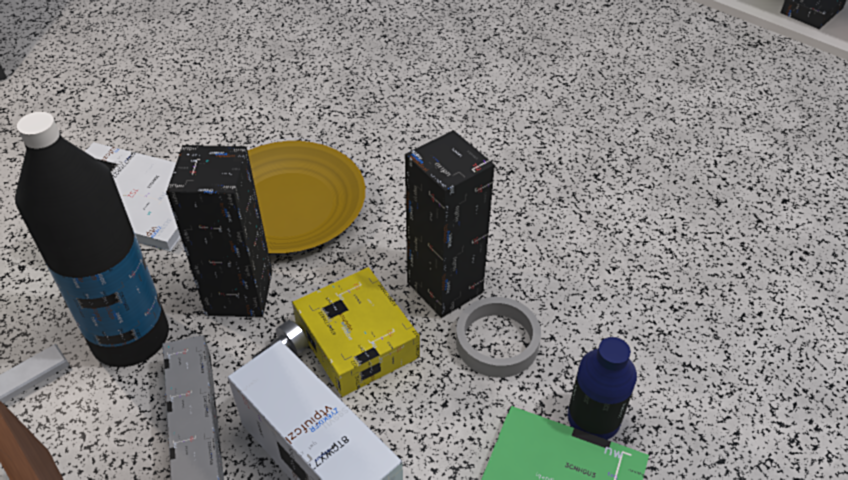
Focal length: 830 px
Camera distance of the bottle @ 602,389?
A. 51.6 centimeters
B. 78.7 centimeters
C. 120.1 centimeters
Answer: B
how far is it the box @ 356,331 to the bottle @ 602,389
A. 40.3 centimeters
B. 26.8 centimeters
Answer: B
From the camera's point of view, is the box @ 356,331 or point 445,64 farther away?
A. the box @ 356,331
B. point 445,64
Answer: B
